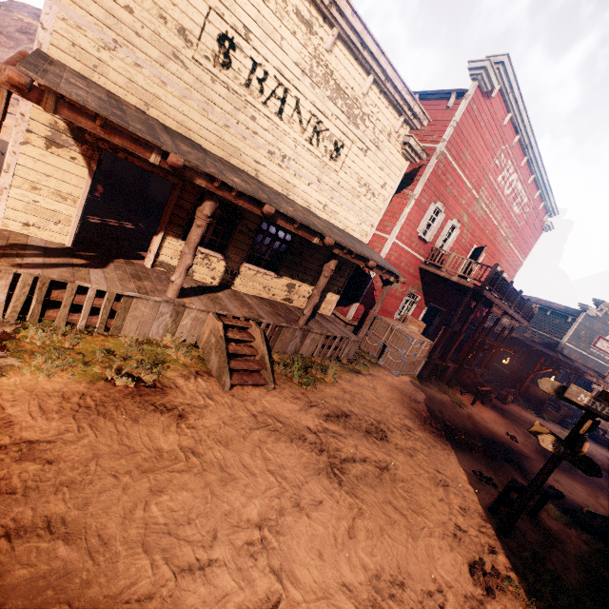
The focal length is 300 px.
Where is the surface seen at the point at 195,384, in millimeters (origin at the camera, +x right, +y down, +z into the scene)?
(-2106, 1554, 5887)

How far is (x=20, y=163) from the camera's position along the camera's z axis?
18.6 ft

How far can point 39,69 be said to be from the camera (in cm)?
416

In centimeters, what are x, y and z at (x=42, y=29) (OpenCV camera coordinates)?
(-441, -461, 512)

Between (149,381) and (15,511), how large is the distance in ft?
8.29

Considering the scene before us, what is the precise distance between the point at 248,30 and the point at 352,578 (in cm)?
1014

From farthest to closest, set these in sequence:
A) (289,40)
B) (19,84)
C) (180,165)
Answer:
(289,40) > (180,165) > (19,84)

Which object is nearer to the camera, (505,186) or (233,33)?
(233,33)

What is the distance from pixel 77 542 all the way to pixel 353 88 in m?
11.0

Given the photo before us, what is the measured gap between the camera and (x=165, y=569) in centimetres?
297

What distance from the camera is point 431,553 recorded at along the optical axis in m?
4.76

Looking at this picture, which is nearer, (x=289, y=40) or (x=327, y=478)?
(x=327, y=478)

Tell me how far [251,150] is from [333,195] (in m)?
3.19

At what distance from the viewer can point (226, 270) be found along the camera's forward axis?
9.09 meters

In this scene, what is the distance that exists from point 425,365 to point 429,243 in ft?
19.3

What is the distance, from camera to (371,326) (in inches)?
548

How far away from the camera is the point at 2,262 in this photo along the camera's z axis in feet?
15.8

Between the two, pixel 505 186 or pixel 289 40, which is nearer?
pixel 289 40

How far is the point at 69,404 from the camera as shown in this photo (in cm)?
419

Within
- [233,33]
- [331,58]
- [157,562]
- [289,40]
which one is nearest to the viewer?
[157,562]

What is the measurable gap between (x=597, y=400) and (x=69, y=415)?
27.7ft

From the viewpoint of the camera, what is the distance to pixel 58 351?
4918 millimetres

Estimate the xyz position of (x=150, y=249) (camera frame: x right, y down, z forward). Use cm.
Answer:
(-388, -138, 768)
